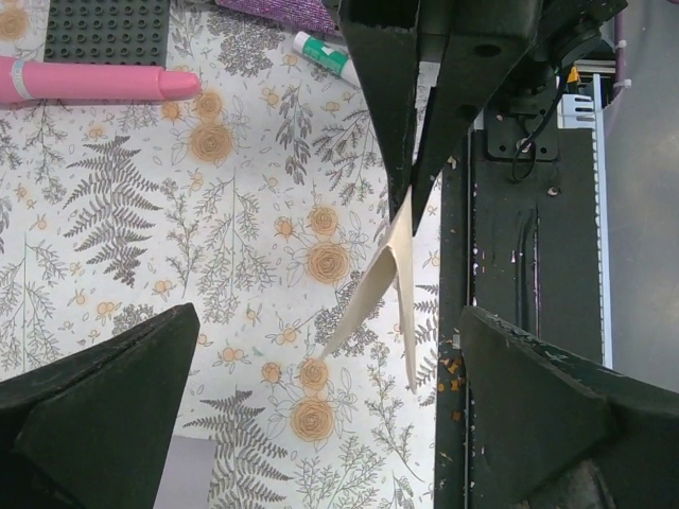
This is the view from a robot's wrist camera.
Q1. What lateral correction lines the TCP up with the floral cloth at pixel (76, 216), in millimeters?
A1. 254 mm left

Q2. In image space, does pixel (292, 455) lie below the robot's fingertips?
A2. yes

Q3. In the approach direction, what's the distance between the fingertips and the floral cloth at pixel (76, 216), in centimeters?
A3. 24.4 cm

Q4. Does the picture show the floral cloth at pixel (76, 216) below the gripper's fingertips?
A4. no

